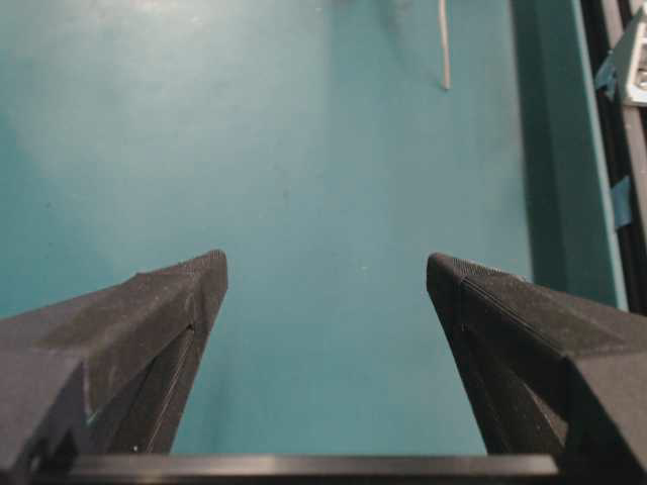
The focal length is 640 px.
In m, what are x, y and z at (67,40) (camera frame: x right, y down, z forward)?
(-0.114, -0.092, 0.297)

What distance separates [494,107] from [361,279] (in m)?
0.107

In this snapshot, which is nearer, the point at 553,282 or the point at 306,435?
the point at 306,435

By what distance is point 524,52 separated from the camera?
12.14 inches

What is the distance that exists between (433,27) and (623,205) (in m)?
0.129

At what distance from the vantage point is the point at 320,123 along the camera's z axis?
28.3cm

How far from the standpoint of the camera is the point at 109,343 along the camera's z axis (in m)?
0.094

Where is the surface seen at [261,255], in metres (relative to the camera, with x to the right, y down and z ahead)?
(-0.020, 0.007, 0.253)

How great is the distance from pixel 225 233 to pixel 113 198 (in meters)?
0.049

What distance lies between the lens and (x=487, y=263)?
256 millimetres

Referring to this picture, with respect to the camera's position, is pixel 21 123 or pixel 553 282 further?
pixel 21 123

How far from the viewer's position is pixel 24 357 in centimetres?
9.0

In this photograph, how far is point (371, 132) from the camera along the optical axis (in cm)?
28.2

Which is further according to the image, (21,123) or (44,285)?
(21,123)

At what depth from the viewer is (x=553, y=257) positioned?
0.259 meters

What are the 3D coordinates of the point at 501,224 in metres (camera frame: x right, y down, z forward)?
(0.078, -0.005, 0.265)

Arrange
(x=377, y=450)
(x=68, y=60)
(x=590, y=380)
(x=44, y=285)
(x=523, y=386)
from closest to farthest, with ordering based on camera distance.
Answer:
(x=590, y=380) < (x=523, y=386) < (x=377, y=450) < (x=44, y=285) < (x=68, y=60)

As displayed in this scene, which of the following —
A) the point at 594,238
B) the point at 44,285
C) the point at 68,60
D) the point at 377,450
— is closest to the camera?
the point at 377,450

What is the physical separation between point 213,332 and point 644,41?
0.666 feet

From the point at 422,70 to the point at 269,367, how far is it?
15.7 centimetres

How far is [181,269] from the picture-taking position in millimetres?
140

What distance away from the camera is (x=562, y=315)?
0.109m

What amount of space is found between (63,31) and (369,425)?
0.225 metres
